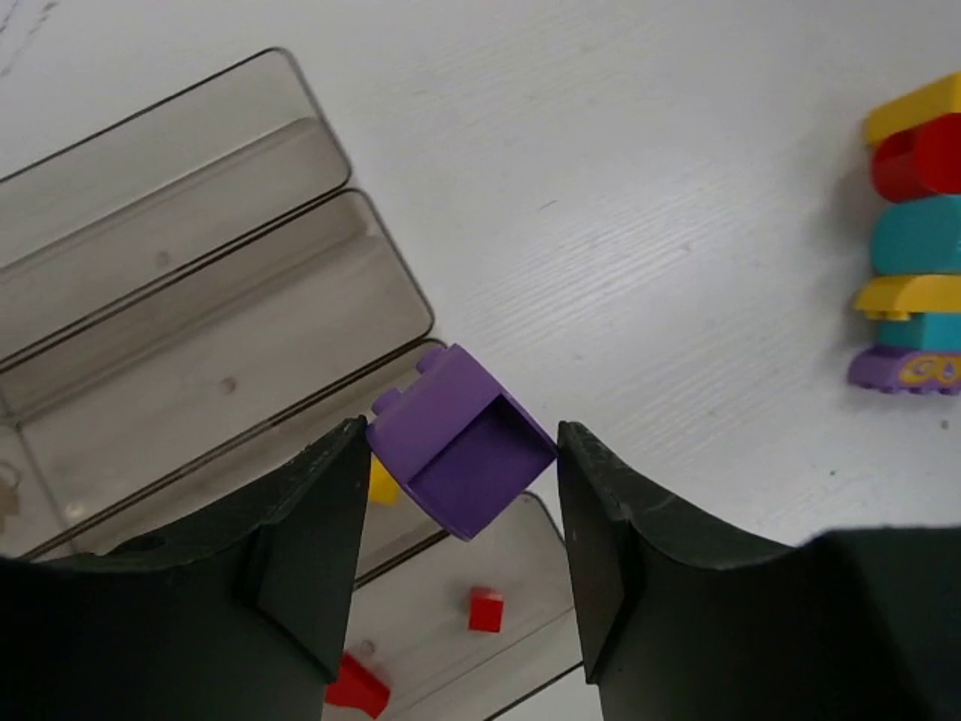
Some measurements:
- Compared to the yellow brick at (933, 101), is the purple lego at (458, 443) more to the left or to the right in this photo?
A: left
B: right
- A: left
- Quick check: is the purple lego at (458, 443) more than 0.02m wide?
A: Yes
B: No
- A: Yes
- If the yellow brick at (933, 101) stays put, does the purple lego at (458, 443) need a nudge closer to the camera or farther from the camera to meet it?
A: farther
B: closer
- A: farther
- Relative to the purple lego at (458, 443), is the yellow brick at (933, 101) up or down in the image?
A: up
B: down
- A: up
